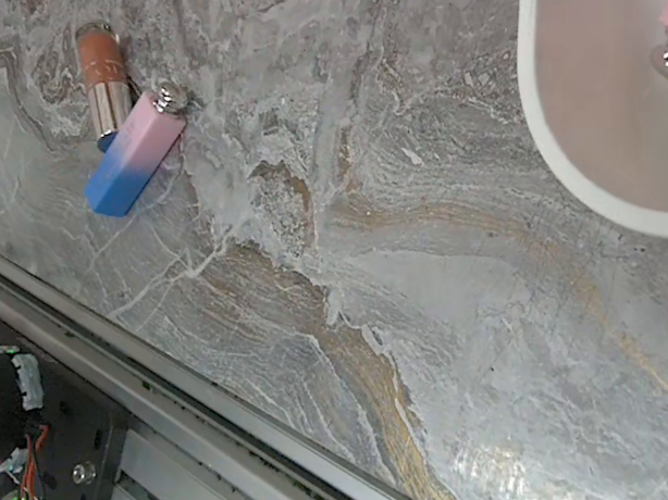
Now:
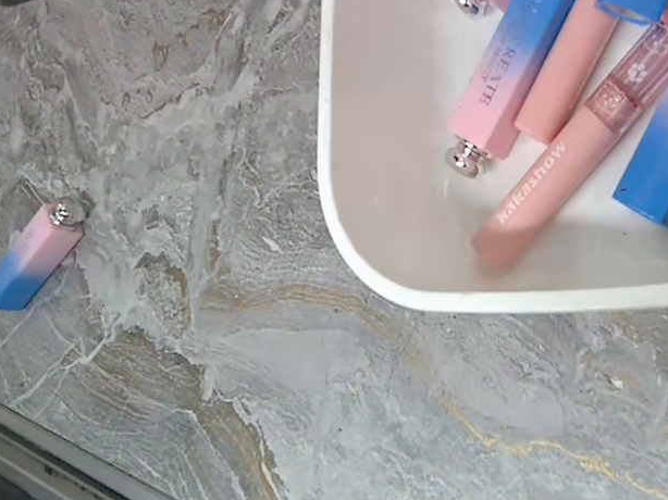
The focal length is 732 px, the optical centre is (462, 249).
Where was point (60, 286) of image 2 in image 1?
[164, 193]
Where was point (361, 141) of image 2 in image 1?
[565, 30]
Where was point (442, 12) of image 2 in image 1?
out of view
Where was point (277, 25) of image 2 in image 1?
out of view
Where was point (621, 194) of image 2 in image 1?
out of view
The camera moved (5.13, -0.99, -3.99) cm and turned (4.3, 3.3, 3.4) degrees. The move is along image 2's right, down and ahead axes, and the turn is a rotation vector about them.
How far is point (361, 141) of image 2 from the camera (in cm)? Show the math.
In image 1: (565, 30)
Lens distortion: small, but non-square pixels can throw off triangulation
Depth by eye ≈ 26.4 cm
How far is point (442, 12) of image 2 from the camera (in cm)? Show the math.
In image 1: out of view, so can't triangulate
Depth by eye ≈ 31.1 cm
